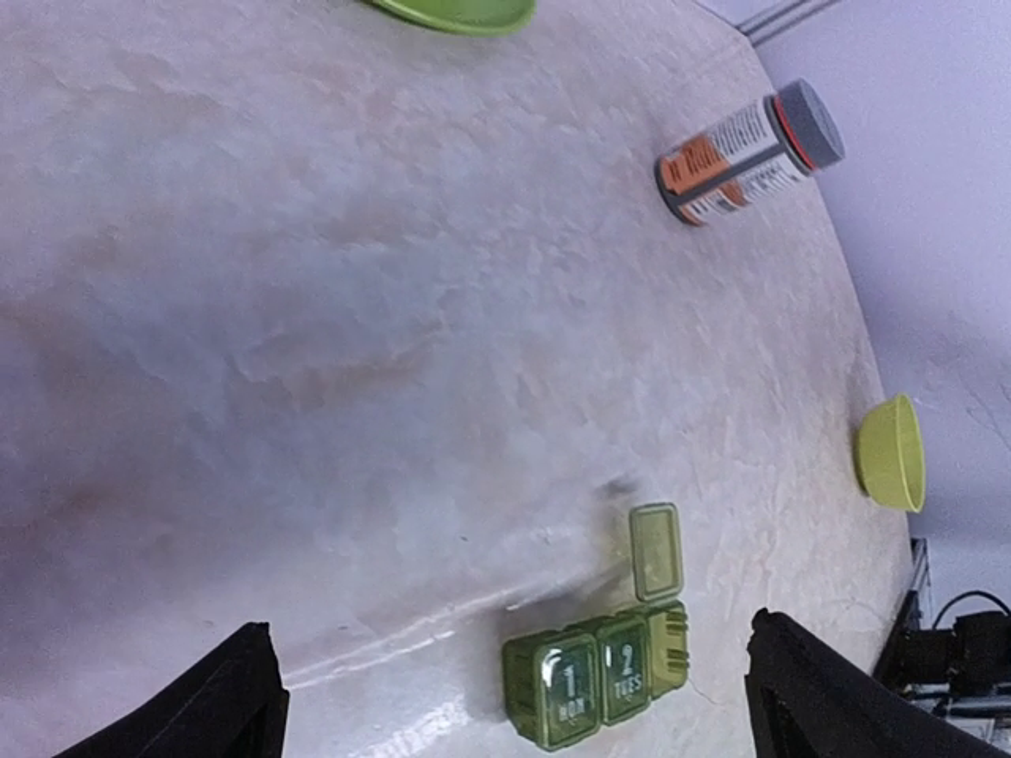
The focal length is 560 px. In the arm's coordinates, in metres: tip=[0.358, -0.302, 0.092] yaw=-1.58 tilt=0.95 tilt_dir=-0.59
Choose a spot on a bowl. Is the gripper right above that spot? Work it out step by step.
Bowl: pixel (890, 442)
Going straight down, the gripper lands at: (349, 610)
Gap right in the picture ≈ 0.438 m
Gap up in the picture ≈ 0.080 m
Picture right, in the arm's axes = (cos(yaw), sin(yaw)) = (cos(-1.58), sin(-1.58)) = (-0.009, -1.000)
Picture up, in the arm's axes = (-sin(yaw), cos(yaw)) = (1.000, -0.009)
Move = gap right × picture right + gap up × picture up = 0.438 × (-0.009, -1.000) + 0.080 × (1.000, -0.009) = (0.076, -0.439) m
Target = tip + move = (0.358, -0.302) + (0.076, -0.439) = (0.434, -0.741) m
Length of the move = √(0.076² + (-0.439)²) = 0.446 m
Lined up (within 0.02 m)? 0.446 ≥ 0.02, so no
